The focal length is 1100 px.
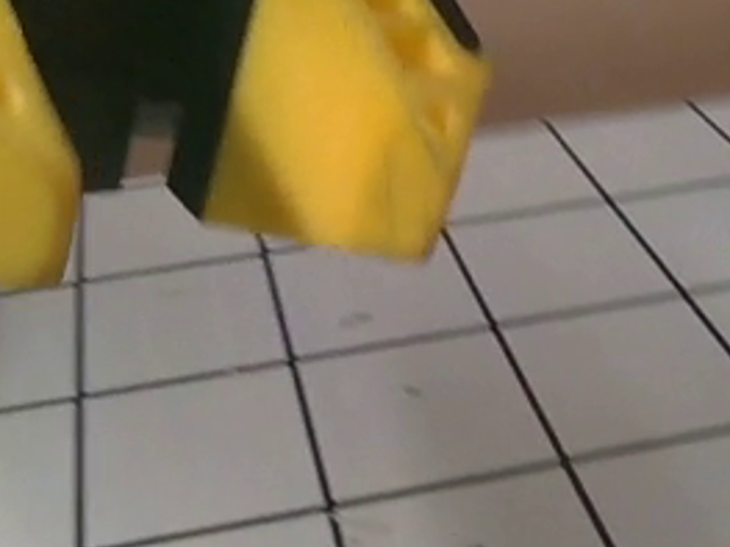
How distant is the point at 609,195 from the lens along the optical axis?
0.64 metres

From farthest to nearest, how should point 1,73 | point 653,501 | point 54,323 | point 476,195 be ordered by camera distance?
1. point 476,195
2. point 54,323
3. point 653,501
4. point 1,73

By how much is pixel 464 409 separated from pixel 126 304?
0.19 metres

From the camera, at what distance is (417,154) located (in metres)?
0.15

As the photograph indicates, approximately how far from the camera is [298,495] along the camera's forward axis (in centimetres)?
44.8

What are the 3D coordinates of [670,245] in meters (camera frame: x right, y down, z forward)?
(0.165, -0.015, 0.589)

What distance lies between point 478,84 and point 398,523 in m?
0.29

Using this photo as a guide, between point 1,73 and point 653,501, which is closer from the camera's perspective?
point 1,73

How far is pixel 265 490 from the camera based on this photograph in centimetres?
45.1

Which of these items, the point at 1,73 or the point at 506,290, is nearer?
the point at 1,73

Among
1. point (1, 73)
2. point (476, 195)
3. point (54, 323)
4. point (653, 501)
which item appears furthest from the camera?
point (476, 195)

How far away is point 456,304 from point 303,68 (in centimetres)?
39.2

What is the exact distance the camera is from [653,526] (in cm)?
42.2

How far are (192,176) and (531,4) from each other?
59.7 cm

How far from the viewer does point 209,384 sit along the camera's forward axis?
51.1 centimetres

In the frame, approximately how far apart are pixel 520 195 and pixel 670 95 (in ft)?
0.75

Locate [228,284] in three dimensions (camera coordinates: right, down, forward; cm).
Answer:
(-7.1, 0.6, 58.0)

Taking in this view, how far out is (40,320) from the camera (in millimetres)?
562

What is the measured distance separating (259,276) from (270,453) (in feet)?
0.46

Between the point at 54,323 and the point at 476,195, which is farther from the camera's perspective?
the point at 476,195

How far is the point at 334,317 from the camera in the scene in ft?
1.81

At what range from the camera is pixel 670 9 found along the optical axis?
77.6cm

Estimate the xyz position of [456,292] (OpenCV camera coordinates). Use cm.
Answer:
(4.7, 1.0, 56.5)
